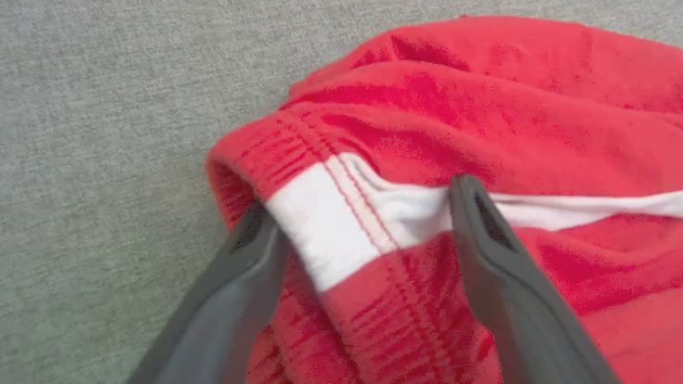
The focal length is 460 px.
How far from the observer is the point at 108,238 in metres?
0.125

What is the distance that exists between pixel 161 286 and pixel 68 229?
2.8 centimetres

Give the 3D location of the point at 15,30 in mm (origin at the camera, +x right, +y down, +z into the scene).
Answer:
(-94, -47, 129)

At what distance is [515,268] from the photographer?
0.085m

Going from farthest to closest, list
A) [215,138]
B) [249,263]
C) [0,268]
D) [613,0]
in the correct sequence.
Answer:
[613,0] → [215,138] → [0,268] → [249,263]

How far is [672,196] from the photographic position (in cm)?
15.0

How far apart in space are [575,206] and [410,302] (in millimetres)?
66

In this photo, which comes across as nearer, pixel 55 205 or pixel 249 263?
pixel 249 263

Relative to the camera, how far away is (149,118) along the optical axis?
0.135 meters

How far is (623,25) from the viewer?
21.7cm

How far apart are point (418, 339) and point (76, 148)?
10.4 centimetres

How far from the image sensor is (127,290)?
0.124 m

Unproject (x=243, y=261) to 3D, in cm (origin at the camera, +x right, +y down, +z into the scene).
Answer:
(-1.9, 1.3, 9.2)

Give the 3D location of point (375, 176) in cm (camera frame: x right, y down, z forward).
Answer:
(0.8, -0.4, 11.3)

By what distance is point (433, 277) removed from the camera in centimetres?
11.2

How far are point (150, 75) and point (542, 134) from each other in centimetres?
12.0

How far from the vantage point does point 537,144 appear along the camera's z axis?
13.6 cm

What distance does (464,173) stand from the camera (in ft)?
0.403

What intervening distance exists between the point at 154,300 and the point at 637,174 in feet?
0.494

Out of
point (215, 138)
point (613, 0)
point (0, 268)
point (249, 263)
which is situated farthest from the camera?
point (613, 0)

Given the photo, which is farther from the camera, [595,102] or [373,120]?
[595,102]

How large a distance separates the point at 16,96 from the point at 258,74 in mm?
68

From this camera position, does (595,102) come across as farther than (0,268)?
Yes
